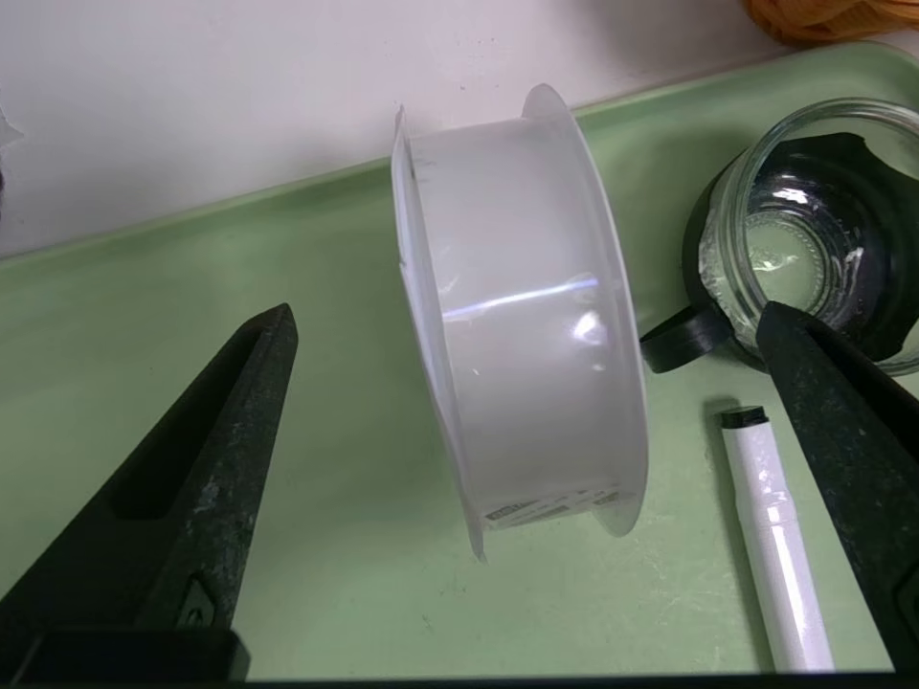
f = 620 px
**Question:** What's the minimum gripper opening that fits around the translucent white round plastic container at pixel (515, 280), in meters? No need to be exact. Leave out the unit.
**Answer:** 0.04

